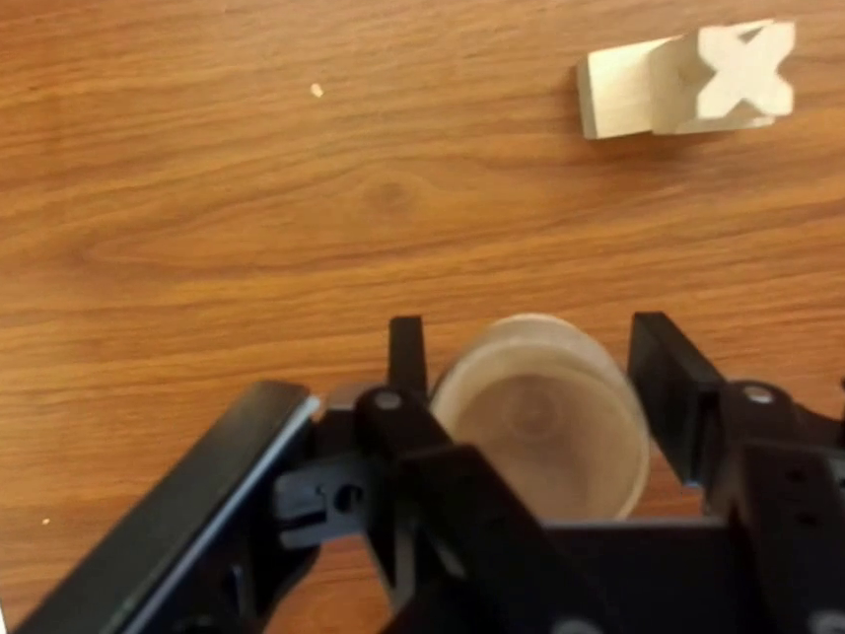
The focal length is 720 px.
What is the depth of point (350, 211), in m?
0.294
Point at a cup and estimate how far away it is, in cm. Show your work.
Location: (543, 433)
Edge pixels: (473, 342), (641, 496)
Apparent size = √((641 − 473)² + (496 − 342)²) = 228 px
Real size ≈ 4.8 cm
Depth = focal length × real size ÷ apparent size = 720 × 4.8 ÷ 228 = 15.2 cm
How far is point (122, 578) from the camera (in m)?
0.084
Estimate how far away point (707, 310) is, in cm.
28.9
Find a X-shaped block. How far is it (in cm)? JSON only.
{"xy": [745, 73], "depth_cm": 20.9}
